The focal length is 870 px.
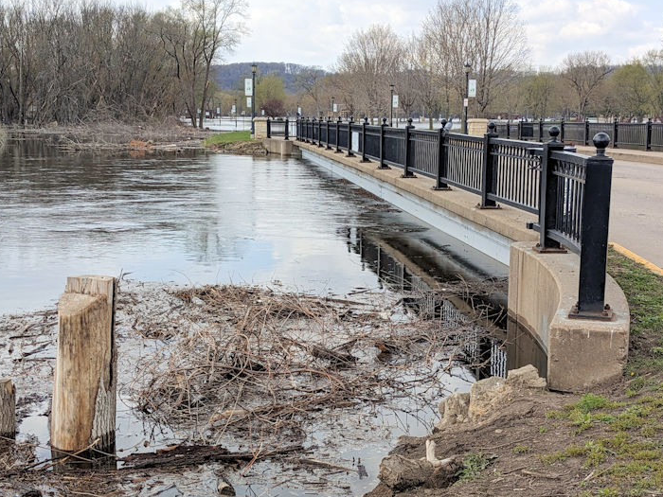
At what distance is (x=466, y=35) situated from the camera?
67.1 metres

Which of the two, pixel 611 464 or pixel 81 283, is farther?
pixel 81 283

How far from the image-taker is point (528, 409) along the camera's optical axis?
522cm

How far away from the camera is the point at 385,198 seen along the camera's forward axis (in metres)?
18.7

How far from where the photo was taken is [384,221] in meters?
15.3

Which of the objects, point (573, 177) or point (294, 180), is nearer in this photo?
point (573, 177)

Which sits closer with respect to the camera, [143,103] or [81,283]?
[81,283]

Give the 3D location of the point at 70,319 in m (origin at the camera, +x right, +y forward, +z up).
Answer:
(-1.53, 5.05, -0.42)

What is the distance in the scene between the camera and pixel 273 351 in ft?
22.8

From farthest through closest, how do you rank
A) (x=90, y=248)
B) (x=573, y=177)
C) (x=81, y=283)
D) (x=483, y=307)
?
(x=90, y=248)
(x=483, y=307)
(x=573, y=177)
(x=81, y=283)

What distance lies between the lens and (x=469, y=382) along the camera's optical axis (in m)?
6.68

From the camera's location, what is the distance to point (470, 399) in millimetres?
5711

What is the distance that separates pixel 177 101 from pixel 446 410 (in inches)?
3012

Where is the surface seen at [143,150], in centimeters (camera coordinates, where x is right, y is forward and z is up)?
(-903, 4135, 473)

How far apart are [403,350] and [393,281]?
9.48ft

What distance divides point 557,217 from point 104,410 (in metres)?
4.50

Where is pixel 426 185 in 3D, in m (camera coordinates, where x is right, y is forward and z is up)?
(1.68, 15.29, 1.12)

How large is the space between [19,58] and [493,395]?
6602 cm

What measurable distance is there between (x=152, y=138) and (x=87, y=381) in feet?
162

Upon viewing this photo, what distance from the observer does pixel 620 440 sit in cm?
426

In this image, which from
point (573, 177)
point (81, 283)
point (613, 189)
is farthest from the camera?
point (613, 189)

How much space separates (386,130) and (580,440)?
15.4 m

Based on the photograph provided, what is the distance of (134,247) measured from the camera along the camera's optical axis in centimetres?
1219
